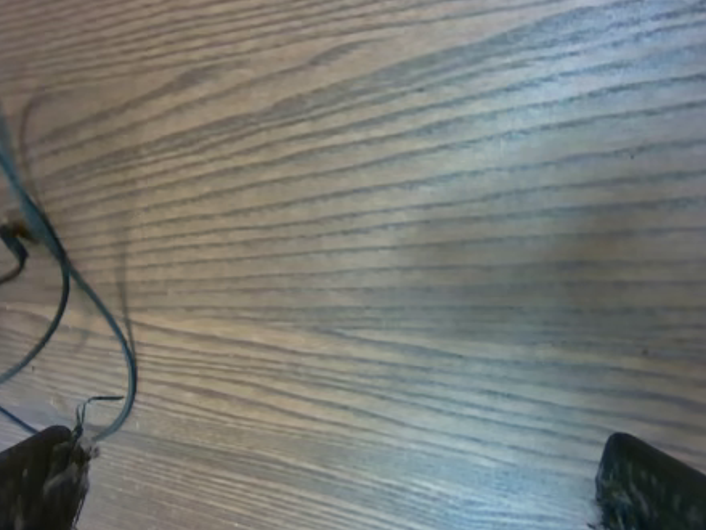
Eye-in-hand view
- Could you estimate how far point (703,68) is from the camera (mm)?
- Its depth is about 164 mm.
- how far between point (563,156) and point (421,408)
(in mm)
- Best guess: 117 mm.
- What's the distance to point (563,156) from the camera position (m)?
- It's about 0.185 m away.
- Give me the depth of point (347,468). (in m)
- Point (347,468) sits about 0.246 m away.
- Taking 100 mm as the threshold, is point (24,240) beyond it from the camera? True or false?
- true
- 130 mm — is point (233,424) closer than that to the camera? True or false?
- false
